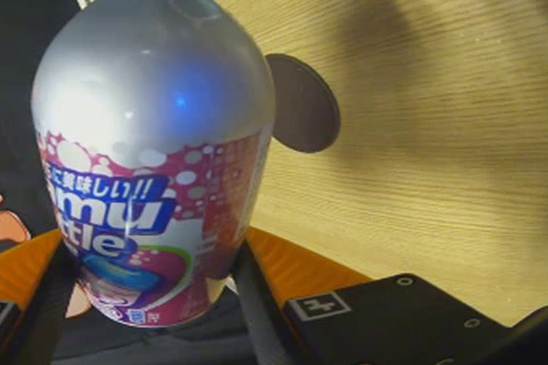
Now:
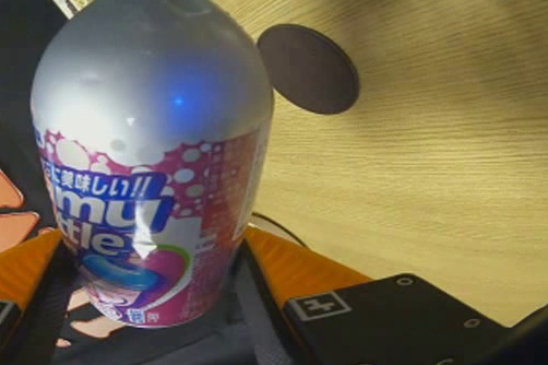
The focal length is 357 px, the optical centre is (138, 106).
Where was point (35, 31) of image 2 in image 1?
[48, 17]
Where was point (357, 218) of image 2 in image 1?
hidden
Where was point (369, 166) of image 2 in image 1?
[332, 208]
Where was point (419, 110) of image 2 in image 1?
[392, 164]
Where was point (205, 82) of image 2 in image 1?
moved
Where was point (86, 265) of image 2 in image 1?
on the gripper
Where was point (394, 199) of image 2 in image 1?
[350, 244]
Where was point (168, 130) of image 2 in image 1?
moved
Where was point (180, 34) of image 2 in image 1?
moved
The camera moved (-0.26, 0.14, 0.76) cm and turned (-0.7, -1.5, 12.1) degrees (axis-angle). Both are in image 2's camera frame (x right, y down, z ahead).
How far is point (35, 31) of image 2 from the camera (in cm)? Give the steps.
In image 1: (48, 17)
Lens distortion: too large to triangulate
Depth by eye: about 65.7 cm
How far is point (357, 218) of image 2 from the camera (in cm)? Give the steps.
In image 1: hidden, so can't triangulate
Depth by eye: about 27.2 cm
